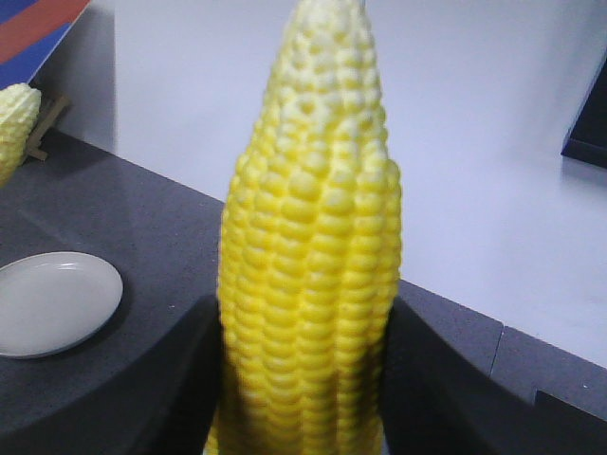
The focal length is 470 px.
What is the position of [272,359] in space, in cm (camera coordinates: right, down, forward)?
(-0.6, 2.7, 8.5)

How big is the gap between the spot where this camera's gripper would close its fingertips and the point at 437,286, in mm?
717

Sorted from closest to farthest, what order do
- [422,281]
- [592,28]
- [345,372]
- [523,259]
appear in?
1. [345,372]
2. [592,28]
3. [523,259]
4. [422,281]

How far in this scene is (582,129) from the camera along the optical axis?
54.1 cm

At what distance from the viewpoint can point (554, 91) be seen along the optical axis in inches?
23.72

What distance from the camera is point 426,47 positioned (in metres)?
0.657

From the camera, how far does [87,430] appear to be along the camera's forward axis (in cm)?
6.6

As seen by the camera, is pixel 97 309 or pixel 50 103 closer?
pixel 97 309

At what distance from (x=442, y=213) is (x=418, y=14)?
0.292 m

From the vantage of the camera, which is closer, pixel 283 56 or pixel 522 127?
pixel 283 56

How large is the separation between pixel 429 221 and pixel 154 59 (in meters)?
0.592

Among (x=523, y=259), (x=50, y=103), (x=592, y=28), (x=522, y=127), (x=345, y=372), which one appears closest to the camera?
(x=345, y=372)

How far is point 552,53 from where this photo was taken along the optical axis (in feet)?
1.928

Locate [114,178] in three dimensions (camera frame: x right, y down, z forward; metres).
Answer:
(-0.404, -0.064, 0.994)

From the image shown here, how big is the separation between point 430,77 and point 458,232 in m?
0.240

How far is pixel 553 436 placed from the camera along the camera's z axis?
66 mm

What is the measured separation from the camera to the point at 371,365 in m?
0.098

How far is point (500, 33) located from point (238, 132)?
1.522 ft

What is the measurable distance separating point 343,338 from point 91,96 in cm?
107.8

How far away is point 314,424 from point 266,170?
0.051 meters

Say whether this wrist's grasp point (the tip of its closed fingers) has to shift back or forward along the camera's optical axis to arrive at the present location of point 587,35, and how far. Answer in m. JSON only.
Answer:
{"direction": "forward", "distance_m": 0.442}

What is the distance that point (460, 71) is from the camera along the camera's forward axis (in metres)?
0.647

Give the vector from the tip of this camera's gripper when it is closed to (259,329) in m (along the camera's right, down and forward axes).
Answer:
(-0.010, -0.006, -0.025)

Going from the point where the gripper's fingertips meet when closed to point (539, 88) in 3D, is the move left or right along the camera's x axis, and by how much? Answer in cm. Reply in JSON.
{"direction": "right", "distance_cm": 29.7}

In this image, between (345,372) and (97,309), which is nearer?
(345,372)

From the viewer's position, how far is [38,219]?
0.847 meters

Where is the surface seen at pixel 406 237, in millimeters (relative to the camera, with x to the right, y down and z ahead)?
(165, 47, 779)
